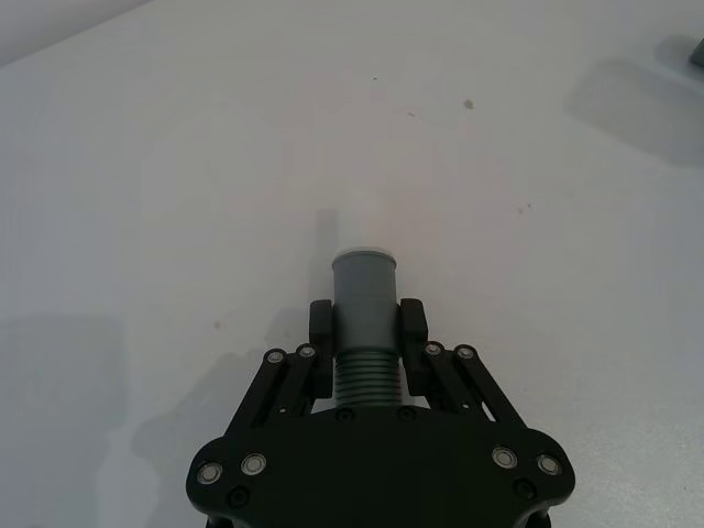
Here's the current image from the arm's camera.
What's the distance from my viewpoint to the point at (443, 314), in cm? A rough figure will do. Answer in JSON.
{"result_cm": 20}
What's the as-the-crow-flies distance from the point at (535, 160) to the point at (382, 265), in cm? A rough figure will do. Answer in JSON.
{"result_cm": 12}
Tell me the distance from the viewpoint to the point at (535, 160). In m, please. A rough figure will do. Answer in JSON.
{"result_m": 0.23}
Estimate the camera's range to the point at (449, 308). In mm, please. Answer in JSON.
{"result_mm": 196}
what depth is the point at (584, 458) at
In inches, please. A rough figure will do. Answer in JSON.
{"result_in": 7}
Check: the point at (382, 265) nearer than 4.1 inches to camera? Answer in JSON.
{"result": false}
